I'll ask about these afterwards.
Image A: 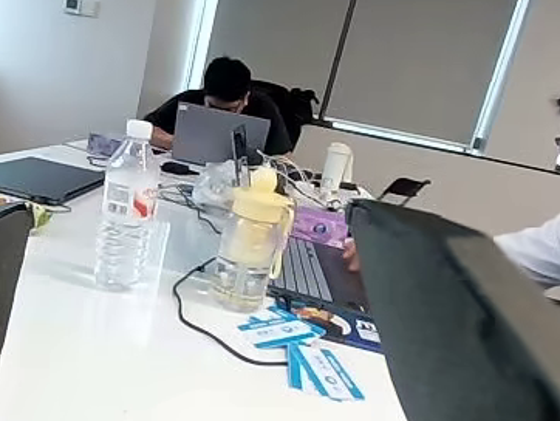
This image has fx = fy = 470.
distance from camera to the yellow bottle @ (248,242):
59.2 cm.
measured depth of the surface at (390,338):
9.1 cm.
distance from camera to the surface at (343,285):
82.2 cm.
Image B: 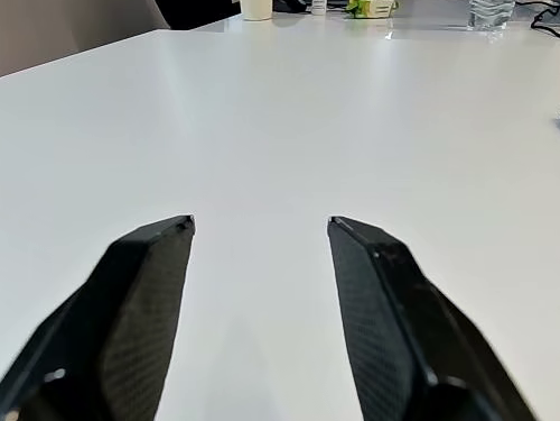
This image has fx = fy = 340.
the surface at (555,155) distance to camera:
24.2 cm.
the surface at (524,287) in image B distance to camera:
15.9 cm.
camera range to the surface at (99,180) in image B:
25.4 cm.
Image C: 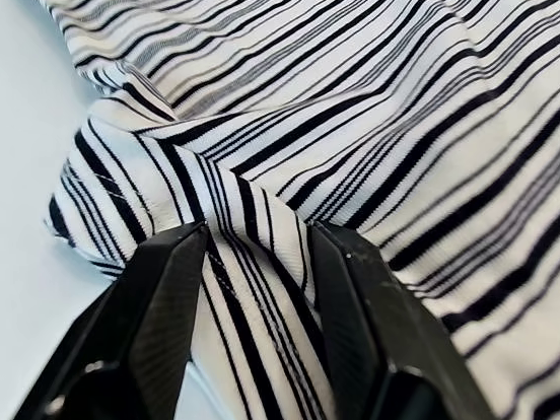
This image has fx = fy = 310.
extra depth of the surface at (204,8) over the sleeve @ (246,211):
5.6 cm.
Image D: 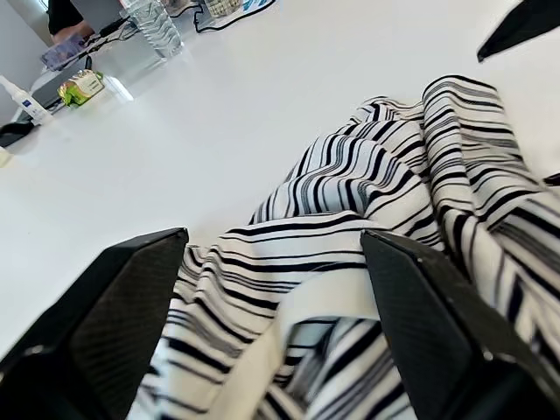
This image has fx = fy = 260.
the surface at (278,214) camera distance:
14.4 cm.
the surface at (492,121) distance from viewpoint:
15.9 cm.
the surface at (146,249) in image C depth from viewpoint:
7.2 cm.
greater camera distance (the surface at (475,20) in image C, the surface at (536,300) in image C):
The surface at (475,20) in image C.
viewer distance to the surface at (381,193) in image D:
13.1 cm.
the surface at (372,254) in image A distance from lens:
9.6 cm.
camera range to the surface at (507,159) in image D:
14.0 cm.
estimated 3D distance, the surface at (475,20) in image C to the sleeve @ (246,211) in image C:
12.9 cm.
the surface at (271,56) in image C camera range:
13.9 cm.
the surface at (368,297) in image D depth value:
10.1 cm.
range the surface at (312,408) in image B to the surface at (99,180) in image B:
22.1 cm.
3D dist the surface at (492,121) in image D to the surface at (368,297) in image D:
14.2 cm.
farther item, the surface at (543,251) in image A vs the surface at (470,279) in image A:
The surface at (543,251) in image A.
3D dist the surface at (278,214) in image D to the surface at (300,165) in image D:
5.5 cm.
